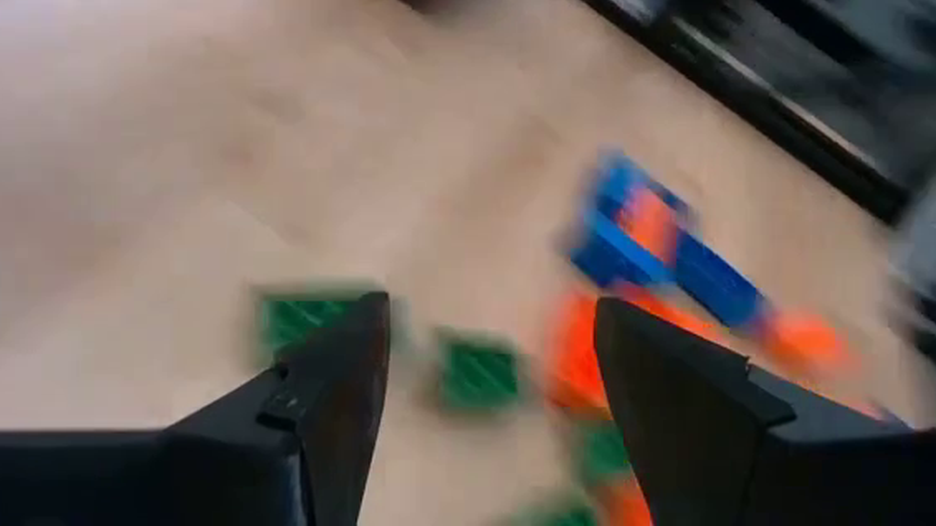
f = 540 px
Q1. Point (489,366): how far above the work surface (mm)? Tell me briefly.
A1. Its height is 17 millimetres.

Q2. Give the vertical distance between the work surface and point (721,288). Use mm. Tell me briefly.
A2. Its height is 24 millimetres.

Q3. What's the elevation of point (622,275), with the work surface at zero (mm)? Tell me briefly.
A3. It's 22 millimetres up.

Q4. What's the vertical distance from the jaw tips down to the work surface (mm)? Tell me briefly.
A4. I'd estimate 153 millimetres.

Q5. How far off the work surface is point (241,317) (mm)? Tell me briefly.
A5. It's 0 millimetres up.

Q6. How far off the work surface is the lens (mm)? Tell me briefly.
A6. It's 238 millimetres up.

